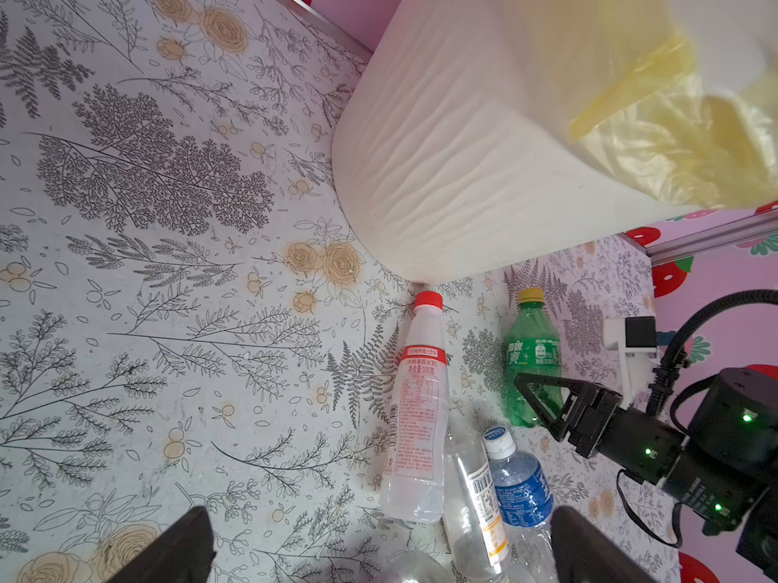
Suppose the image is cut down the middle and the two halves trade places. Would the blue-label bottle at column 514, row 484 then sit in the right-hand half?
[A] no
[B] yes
A
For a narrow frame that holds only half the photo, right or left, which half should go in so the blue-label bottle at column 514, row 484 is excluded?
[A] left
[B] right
A
